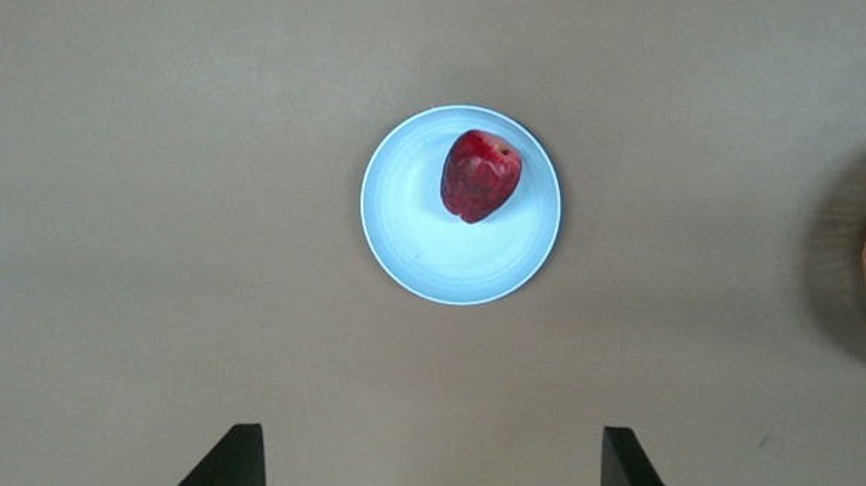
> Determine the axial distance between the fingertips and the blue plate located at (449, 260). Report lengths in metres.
0.433 metres
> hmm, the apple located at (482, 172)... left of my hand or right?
Right
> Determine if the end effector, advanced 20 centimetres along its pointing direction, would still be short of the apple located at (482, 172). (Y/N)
Y
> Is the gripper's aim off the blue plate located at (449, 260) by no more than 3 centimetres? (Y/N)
Y
